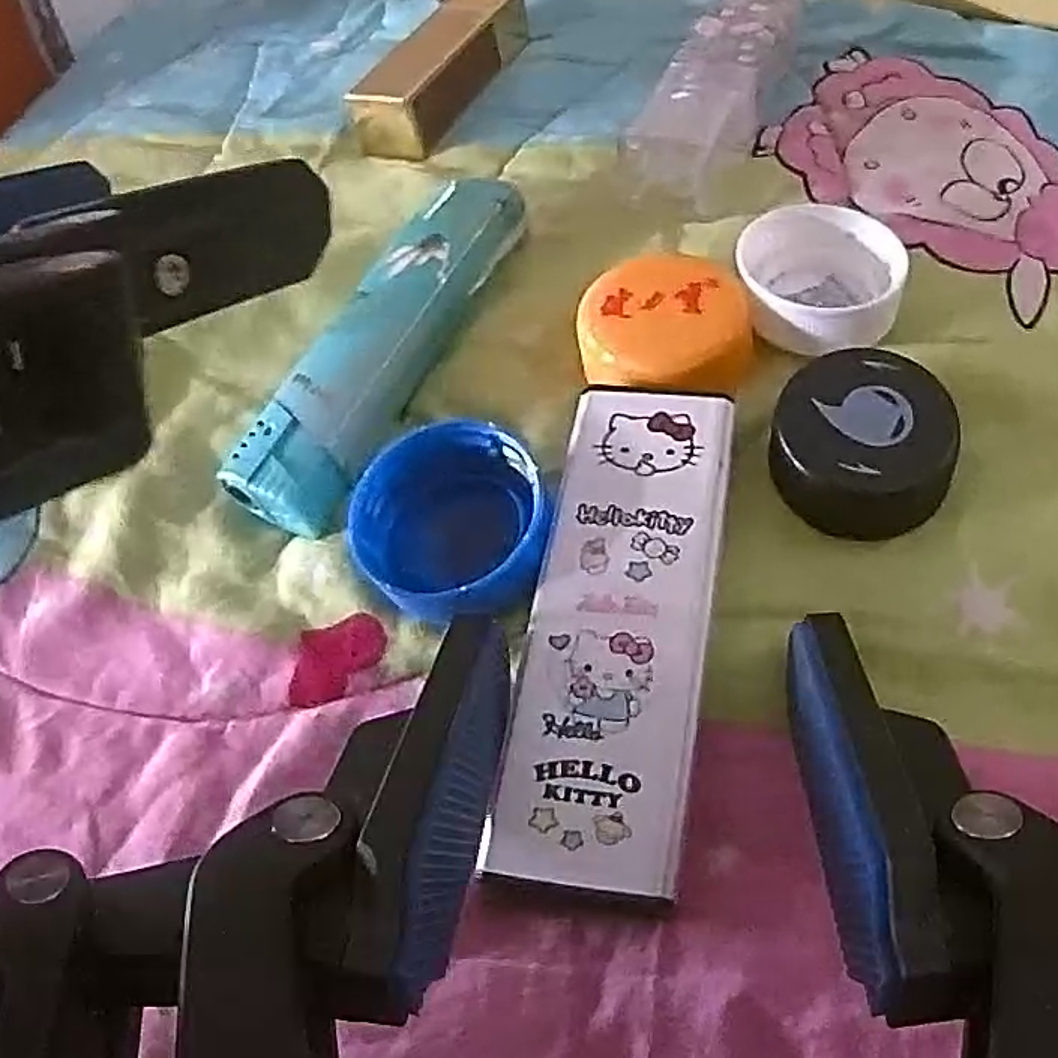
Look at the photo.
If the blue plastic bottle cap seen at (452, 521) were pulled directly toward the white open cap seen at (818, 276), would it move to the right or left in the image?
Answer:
Right
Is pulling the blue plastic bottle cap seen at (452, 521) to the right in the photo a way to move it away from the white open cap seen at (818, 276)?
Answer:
No
